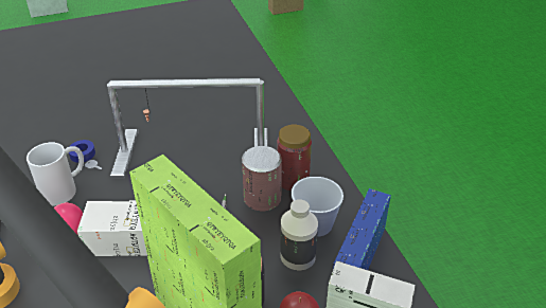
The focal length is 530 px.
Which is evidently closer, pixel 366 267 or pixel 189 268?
pixel 189 268

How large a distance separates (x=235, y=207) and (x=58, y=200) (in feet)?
1.171

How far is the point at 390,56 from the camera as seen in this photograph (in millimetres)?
2687

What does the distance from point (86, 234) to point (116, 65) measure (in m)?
0.690

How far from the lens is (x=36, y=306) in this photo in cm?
87.5

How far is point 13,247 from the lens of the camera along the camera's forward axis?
3.177 ft

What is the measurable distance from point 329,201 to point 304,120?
0.305 m

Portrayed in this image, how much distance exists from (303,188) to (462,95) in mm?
1639

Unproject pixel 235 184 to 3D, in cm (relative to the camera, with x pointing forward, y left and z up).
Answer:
(110.3, 7.7, -6.3)

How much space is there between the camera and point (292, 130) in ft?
3.397

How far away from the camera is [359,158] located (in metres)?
2.100

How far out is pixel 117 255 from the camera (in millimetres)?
957

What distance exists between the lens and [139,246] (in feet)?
3.089

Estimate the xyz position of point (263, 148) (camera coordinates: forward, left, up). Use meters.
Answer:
(1.020, 0.018, 0.010)

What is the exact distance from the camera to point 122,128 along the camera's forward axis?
112.1 cm
